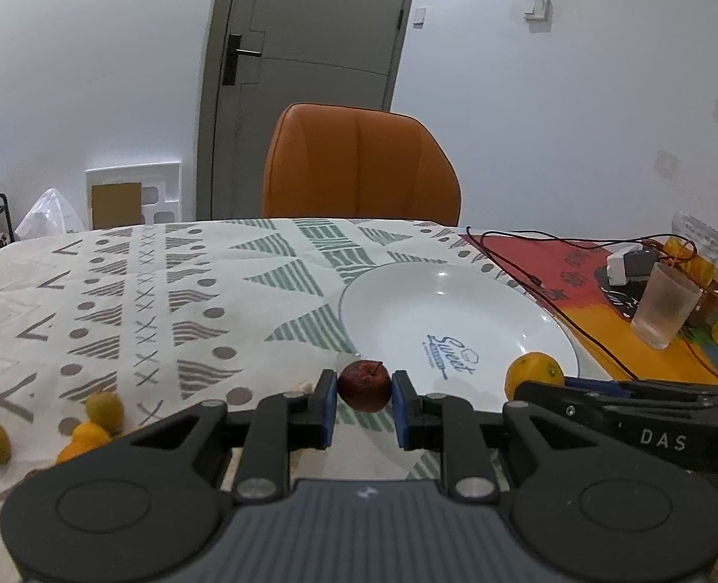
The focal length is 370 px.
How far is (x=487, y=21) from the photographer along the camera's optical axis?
39.79 inches

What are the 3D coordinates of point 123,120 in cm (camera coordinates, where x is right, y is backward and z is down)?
(-101.4, -124.0, -73.1)

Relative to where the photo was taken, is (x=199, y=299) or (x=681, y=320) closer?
(x=199, y=299)

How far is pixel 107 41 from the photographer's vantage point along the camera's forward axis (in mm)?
1011

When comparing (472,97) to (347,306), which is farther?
(472,97)

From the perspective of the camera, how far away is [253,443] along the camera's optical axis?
75 millimetres

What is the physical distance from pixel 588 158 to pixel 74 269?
42.69 inches

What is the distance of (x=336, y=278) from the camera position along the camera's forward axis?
39.7 centimetres

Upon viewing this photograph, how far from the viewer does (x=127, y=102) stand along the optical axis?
1.207 meters

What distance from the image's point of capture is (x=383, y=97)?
1.649 m

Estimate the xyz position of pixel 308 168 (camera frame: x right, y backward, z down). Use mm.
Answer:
(-101, -703, -242)

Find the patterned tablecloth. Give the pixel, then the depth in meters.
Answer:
(146, 297), 0.307 meters

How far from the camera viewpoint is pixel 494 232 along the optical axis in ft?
2.149

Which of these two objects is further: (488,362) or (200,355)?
(488,362)

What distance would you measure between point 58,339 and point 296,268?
255 millimetres

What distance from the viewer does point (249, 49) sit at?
1.301m

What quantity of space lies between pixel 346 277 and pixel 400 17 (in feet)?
5.545

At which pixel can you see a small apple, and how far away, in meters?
[364,386], 0.137 meters

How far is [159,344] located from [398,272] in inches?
8.98

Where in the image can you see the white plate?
(421, 302)
